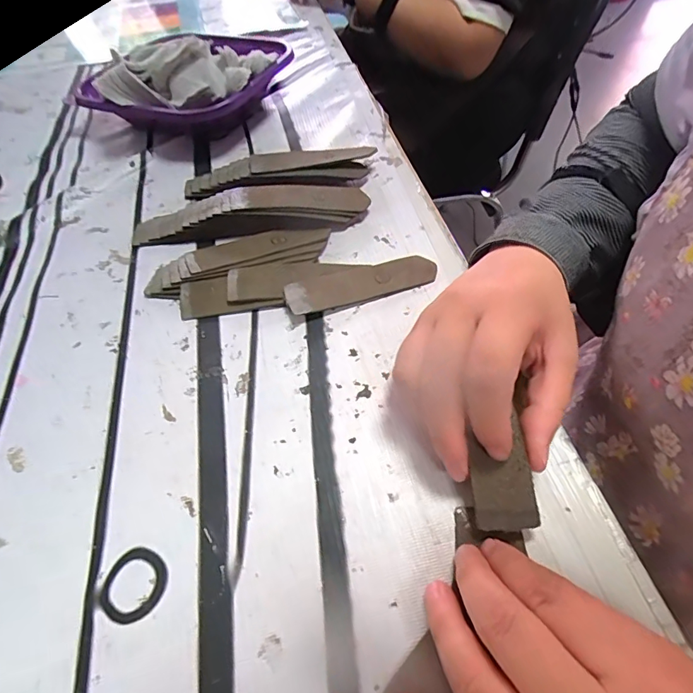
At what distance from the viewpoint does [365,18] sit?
622 millimetres

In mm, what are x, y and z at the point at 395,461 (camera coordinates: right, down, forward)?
(26, 61, 243)

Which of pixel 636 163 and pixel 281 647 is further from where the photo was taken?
pixel 636 163

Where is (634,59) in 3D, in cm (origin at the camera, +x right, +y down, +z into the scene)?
(80.4, -80.2, 128.8)

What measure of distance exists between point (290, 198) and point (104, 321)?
0.530ft

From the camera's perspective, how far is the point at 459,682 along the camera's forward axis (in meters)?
0.158

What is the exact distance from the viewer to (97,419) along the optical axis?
0.267 metres

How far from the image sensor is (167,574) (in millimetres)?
213

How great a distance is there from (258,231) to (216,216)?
1.27 inches

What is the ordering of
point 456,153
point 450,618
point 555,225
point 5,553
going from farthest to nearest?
point 456,153 → point 555,225 → point 5,553 → point 450,618

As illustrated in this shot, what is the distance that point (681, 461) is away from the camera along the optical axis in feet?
0.654

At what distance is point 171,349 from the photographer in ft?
0.979

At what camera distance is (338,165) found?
0.386 metres

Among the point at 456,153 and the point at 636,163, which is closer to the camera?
the point at 636,163

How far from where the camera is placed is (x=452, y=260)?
33.9 cm

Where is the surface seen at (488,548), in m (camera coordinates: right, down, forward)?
(0.063, 0.089, 0.204)

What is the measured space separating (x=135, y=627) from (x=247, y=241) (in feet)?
0.830

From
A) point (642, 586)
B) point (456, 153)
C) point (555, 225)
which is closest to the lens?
point (642, 586)

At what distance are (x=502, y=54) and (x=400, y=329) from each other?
60.5 centimetres

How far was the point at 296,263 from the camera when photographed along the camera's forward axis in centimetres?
33.3

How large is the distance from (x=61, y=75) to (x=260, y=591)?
0.631 metres

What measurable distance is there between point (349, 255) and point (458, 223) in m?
0.980

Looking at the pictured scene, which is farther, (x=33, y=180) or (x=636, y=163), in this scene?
(x=33, y=180)
